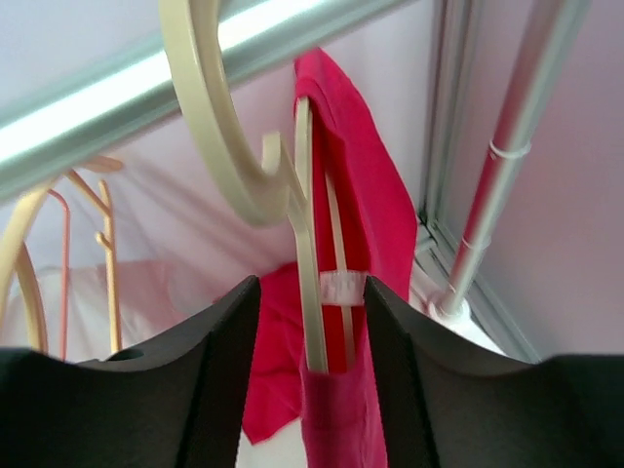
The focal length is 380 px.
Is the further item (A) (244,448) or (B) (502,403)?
(A) (244,448)

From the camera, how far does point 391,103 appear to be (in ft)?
1.415

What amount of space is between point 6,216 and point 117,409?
39.9 cm

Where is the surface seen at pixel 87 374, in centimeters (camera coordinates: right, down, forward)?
(-2.6, 1.6, 4.3)

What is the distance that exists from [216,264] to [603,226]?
44.9 cm

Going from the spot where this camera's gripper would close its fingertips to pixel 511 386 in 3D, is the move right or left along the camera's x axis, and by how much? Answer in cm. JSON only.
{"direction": "right", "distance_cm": 2.4}

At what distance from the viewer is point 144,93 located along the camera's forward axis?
0.089 m

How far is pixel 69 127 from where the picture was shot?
0.090m

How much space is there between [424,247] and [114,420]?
61.5 centimetres

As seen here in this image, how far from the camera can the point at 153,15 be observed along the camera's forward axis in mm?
271

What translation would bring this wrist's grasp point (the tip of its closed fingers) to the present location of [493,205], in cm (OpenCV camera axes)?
(12.8, -3.9, 12.3)

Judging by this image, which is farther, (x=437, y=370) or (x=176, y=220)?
(x=176, y=220)

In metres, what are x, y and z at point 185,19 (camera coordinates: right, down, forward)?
(-0.024, -0.041, 0.070)

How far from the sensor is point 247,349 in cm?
12.6

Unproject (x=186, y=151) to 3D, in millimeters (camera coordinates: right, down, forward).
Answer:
(-128, -84, 375)

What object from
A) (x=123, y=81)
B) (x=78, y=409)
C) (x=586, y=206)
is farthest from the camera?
(x=586, y=206)

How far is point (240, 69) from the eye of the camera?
9.4cm

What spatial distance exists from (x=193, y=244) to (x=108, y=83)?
0.420m

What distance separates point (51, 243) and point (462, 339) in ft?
1.443

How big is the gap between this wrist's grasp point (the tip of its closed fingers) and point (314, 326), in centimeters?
1.8

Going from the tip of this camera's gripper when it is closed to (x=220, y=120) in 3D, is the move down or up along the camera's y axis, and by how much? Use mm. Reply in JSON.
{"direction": "up", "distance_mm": 40}

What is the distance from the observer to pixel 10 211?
347mm

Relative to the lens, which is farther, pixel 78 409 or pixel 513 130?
pixel 513 130

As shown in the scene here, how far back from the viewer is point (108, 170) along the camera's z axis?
0.354 meters

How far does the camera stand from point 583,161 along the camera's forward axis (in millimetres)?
306

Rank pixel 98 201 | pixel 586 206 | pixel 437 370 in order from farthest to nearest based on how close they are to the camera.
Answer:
pixel 98 201 > pixel 586 206 > pixel 437 370

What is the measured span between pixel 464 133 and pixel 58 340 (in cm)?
46.8
